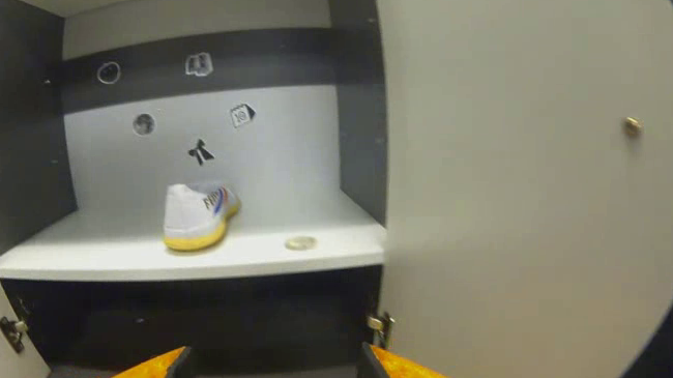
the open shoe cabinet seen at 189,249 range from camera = 32 centimeters
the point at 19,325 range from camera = 24 centimeters
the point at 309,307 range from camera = 53 centimeters
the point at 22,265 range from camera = 25 centimeters
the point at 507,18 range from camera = 15 centimeters
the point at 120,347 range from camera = 36 centimeters
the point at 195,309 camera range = 50 centimeters
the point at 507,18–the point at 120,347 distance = 60 centimeters
